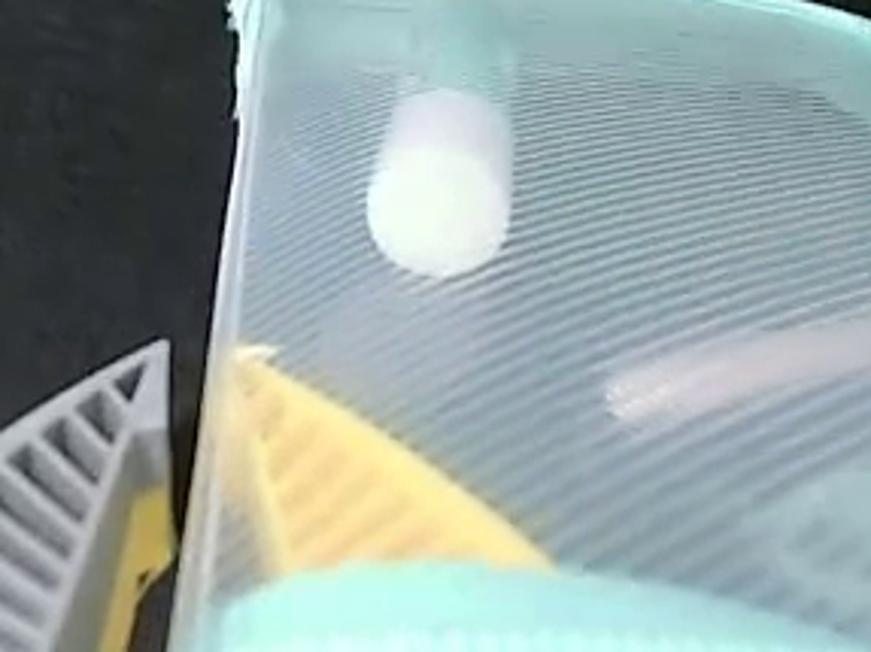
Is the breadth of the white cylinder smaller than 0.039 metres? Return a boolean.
true

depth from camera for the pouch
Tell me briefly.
The pouch sits 0.201 metres from the camera.

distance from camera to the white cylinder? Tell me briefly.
In this image, the depth of the white cylinder is roughly 0.210 metres.

